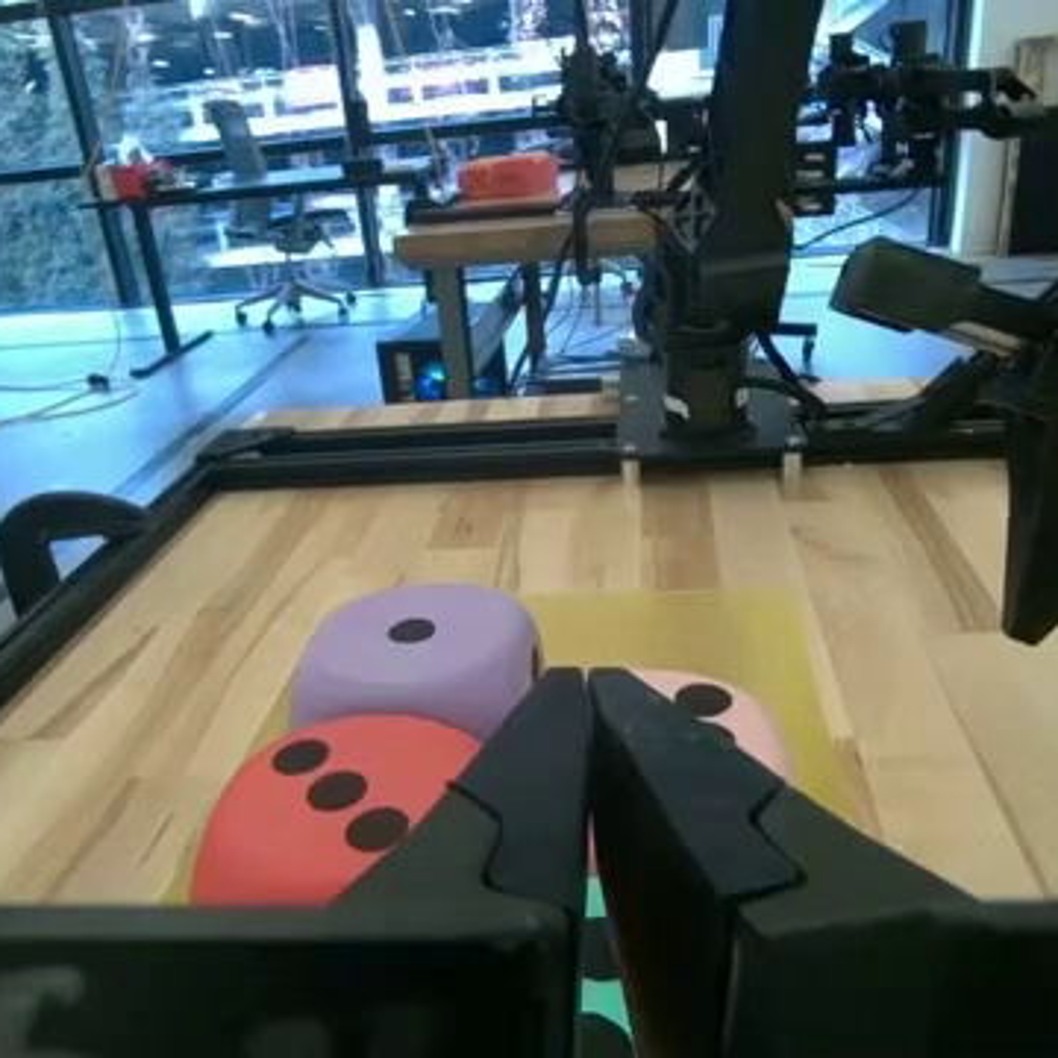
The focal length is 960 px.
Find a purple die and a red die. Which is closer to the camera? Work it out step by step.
Purple die: pixel (421, 650), depth ≈ 33.0 cm
Red die: pixel (321, 803), depth ≈ 26.0 cm
Depths: 26.0 < 33.0
Closer to the camera: red die
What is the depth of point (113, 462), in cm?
331.1
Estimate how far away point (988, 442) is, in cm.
62.3
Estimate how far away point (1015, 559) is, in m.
0.29
